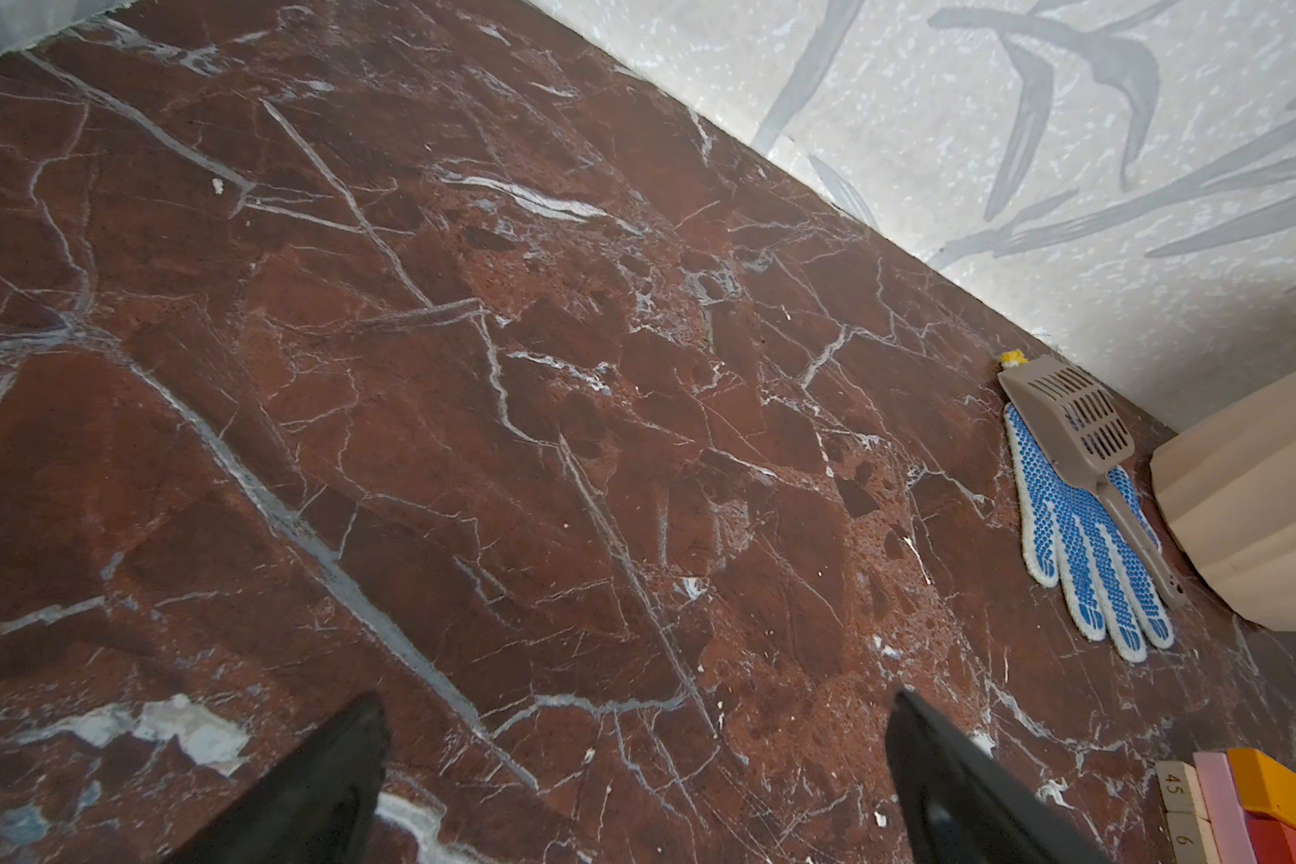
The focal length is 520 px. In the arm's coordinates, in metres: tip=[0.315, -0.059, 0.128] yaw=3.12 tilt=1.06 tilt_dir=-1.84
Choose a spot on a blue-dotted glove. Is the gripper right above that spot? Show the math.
Blue-dotted glove: pixel (1075, 549)
Going straight down, the gripper lands at: (498, 745)
Gap right in the image ≈ 0.382 m
Gap up in the image ≈ 0.109 m
Image right, in the arm's axes = (cos(yaw), sin(yaw)) = (cos(3.12), sin(3.12)) = (-1.000, 0.022)
Image up, in the arm's axes = (-sin(yaw), cos(yaw)) = (-0.022, -1.000)
Move = gap right × image right + gap up × image up = 0.382 × (-1.000, 0.022) + 0.109 × (-0.022, -1.000) = (-0.384, -0.101) m
New position = tip + move = (0.315, -0.059) + (-0.384, -0.101) = (-0.069, -0.160) m
Distance to move = √((-0.384)² + (-0.101)²) = 0.397 m
Lined up (within 0.02 m)? 0.397 ≥ 0.02, so no
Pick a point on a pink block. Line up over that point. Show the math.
Pink block: pixel (1221, 796)
Going straight down, the gripper lands at: (498, 745)
Gap right in the image ≈ 0.391 m
Gap up in the image ≈ -0.024 m
Image right, in the arm's axes = (cos(yaw), sin(yaw)) = (cos(3.12), sin(3.12)) = (-1.000, 0.022)
Image up, in the arm's axes = (-sin(yaw), cos(yaw)) = (-0.022, -1.000)
Move = gap right × image right + gap up × image up = 0.391 × (-1.000, 0.022) + (-0.024) × (-0.022, -1.000) = (-0.390, 0.033) m
New position = tip + move = (0.315, -0.059) + (-0.390, 0.033) = (-0.075, -0.026) m
Distance to move = √((-0.390)² + 0.033²) = 0.391 m
Lined up to begin with (within 0.02 m)? 0.391 ≥ 0.02, so no
